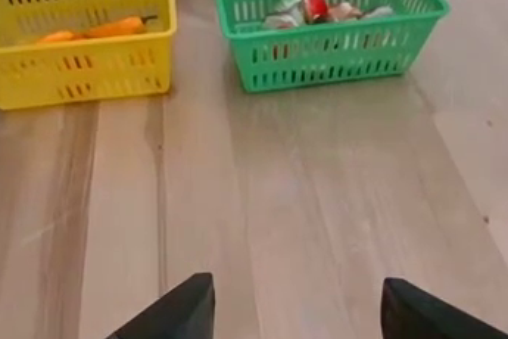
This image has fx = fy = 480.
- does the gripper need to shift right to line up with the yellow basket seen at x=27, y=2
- no
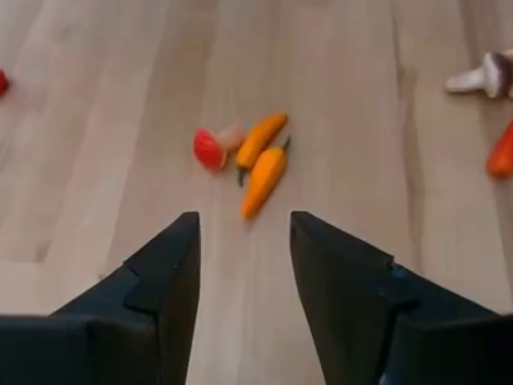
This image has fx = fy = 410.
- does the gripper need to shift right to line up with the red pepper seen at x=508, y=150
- yes
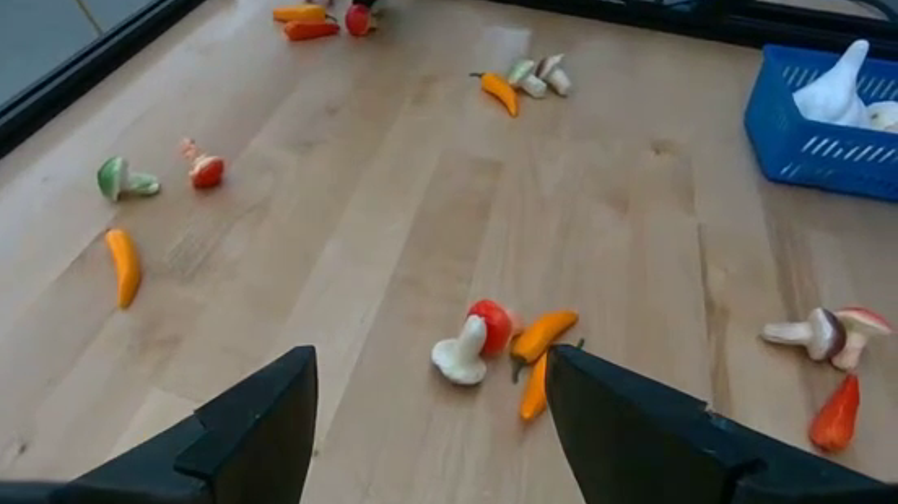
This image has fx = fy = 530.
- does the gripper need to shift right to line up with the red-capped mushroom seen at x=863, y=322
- yes
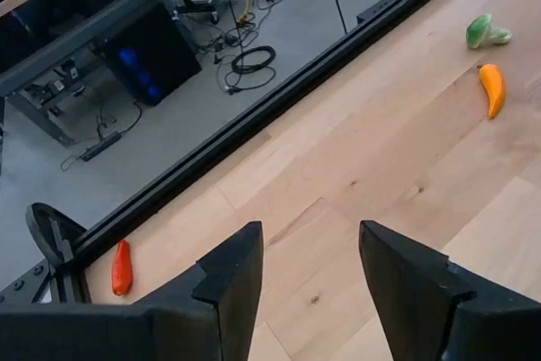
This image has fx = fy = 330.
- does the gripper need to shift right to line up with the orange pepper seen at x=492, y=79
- yes
